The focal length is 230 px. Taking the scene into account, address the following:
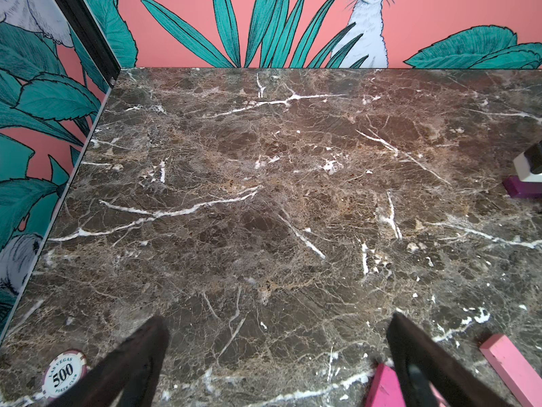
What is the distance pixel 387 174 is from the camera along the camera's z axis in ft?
1.19

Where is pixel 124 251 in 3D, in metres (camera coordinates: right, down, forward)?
(-0.190, 0.058, 0.304)

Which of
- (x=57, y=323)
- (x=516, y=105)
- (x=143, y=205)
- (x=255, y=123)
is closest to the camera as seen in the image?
(x=57, y=323)

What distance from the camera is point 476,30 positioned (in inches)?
18.24

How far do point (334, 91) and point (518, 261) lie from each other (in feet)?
1.25

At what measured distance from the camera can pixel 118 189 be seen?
0.34 m

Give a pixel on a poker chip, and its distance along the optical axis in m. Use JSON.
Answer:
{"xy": [64, 370], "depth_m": 0.246}

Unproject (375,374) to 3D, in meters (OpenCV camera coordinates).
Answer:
(0.112, 0.171, 0.247)

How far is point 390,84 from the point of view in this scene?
465mm

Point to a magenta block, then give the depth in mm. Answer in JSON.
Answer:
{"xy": [382, 387], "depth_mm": 230}

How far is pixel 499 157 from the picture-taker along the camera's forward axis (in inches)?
15.00

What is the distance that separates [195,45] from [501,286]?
636mm

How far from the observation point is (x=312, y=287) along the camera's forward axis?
286mm

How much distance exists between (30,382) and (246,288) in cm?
22.9

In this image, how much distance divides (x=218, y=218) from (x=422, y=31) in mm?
551

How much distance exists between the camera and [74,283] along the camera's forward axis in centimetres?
28.6

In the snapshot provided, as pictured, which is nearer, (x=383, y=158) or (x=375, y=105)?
(x=383, y=158)

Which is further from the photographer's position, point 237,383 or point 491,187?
point 491,187

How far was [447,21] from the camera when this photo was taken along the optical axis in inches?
17.69
